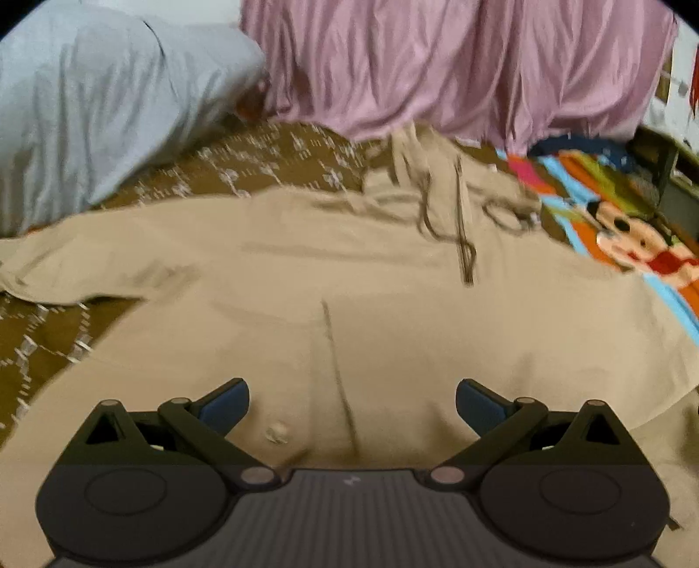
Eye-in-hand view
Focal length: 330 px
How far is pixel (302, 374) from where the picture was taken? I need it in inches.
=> ~7.9 in
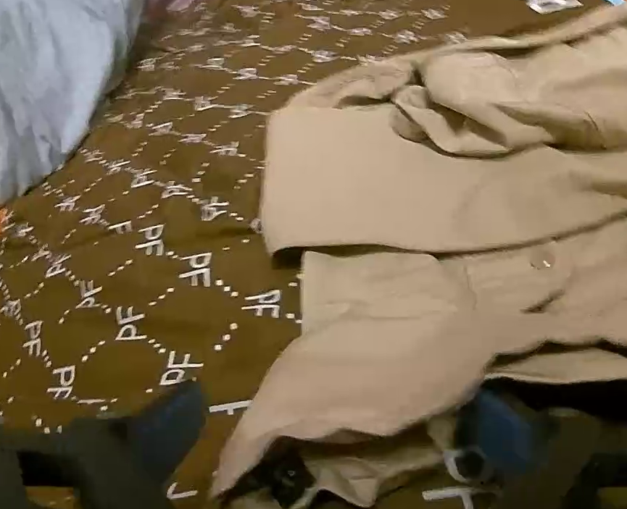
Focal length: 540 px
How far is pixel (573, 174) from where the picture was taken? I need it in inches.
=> ~13.1 in
